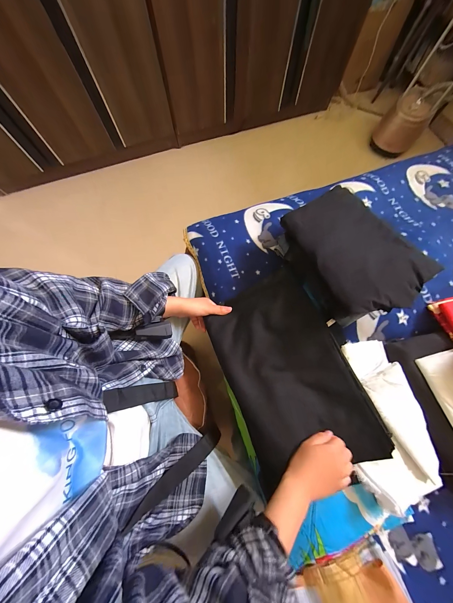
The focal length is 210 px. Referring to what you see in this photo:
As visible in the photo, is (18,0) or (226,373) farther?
(18,0)

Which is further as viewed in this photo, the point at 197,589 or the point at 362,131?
the point at 362,131

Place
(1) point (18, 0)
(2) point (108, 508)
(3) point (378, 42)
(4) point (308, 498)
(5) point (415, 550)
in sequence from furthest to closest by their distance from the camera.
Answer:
(3) point (378, 42) → (1) point (18, 0) → (5) point (415, 550) → (4) point (308, 498) → (2) point (108, 508)

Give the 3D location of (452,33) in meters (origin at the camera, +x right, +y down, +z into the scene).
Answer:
(1.187, -1.415, 1.121)

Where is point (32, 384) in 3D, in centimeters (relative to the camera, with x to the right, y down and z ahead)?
(-16.8, 7.2, 18.4)

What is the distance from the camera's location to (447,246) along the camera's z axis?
1.840 ft

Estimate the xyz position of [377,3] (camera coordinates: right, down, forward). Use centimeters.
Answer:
(80.4, -159.1, 113.6)

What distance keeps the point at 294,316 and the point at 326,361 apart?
110 mm

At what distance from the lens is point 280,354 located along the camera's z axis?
1.494 ft

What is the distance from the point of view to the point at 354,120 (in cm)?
140.3

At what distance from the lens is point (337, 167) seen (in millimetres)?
1585

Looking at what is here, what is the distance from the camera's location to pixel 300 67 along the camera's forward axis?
123.9cm

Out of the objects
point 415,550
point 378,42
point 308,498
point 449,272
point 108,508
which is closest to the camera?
point 108,508

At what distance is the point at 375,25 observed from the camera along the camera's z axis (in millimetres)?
1221

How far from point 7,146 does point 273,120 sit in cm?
146.1

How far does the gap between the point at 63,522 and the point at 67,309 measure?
0.717 ft

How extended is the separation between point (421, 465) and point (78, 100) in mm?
1610

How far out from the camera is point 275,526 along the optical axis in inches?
11.18

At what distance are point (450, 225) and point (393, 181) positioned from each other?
0.203m

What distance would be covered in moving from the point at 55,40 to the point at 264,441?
54.60 inches

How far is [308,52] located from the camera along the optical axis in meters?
1.194

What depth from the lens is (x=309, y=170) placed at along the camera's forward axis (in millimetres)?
1573

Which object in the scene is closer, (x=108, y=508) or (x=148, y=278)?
(x=108, y=508)
